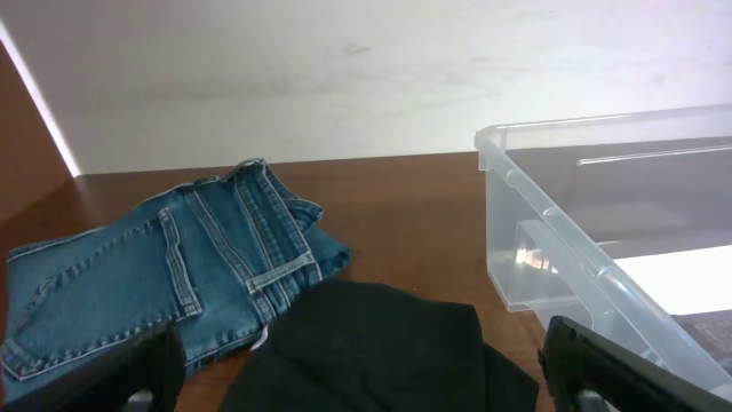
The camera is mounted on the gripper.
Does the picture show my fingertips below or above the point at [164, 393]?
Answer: The fingertips appear above the point at [164, 393] in the picture.
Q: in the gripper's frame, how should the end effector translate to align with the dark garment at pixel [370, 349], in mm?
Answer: 2 millimeters right and 125 millimeters down in the gripper's own frame.
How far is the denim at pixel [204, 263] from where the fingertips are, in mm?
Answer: Estimated at 278 millimeters.
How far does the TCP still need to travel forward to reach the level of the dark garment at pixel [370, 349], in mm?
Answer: It's 112 millimeters.
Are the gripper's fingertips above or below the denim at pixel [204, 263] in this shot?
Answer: In the shot, the gripper's fingertips are below the denim at pixel [204, 263].
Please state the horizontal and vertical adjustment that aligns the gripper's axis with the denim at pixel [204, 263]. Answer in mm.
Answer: To line the gripper up with the denim at pixel [204, 263] in its own frame, it should move 146 millimeters left and 120 millimeters down.
